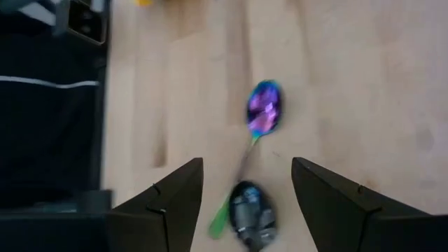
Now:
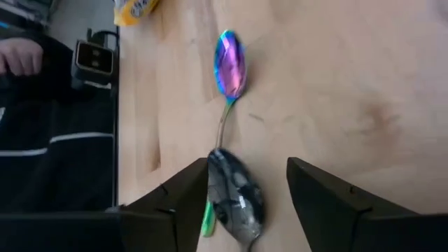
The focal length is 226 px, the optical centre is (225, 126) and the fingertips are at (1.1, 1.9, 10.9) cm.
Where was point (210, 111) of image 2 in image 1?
[232, 135]
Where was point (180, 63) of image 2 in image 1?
[201, 73]
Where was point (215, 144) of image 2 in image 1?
[236, 170]
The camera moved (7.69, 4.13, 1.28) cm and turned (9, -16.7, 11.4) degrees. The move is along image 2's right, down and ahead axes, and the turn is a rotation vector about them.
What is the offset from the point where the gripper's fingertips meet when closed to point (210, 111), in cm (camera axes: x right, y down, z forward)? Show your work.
In image 1: (232, 135)
Lens distortion: small
Without the rotation = (232, 135) rotated by (-9, 16.7, -11.4) degrees = (307, 164)
Disparity in x = 307 - 210 = 97 px
Pixels from centre = 307 - 225 = 82 px
Depth = (focal length × move right - pixels from centre × move ahead) / disparity = (226 × 7.69 - 82 × 1.28) / 97 = (1737.94 - 104.96) / 97 = 1632.98 / 97 = 16.8 cm
Right of the camera = (x - centre x) × depth / focal length = (210 - 225) × 16.8 / 226 = -1.1 cm
Down from the camera = (y - centre y) × depth / focal length = (111 - 126) × 16.8 / 226 = -1.1 cm
Offset = (right, down, depth) - fingertips = (-1.1, -1.1, 16.8) - (1.1, 1.9, 10.9) = (-2.2, -3.0, 5.9) cm
If I closed now, would that point be between the fingertips? no
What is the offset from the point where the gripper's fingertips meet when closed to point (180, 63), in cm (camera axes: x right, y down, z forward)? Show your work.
In image 1: (201, 73)
Lens distortion: small
Without the rotation = (201, 73) rotated by (-9, 16.7, -11.4) degrees = (261, 108)
Disparity in x = 261 - 180 = 81 px
Pixels from centre = 261 - 225 = 36 px
Depth = (focal length × move right - pixels from centre × move ahead) / disparity = (226 × 7.69 - 36 × 1.28) / 81 = (1737.94 - 46.08) / 81 = 1691.86 / 81 = 20.9 cm
Right of the camera = (x - centre x) × depth / focal length = (180 - 225) × 20.9 / 226 = -4.2 cm
Down from the camera = (y - centre y) × depth / focal length = (63 - 126) × 20.9 / 226 = -5.8 cm
Offset = (right, down, depth) - fingertips = (-4.2, -5.8, 20.9) - (1.1, 1.9, 10.9) = (-5.3, -7.7, 10.0) cm
If I closed now, would that point be between the fingertips? no
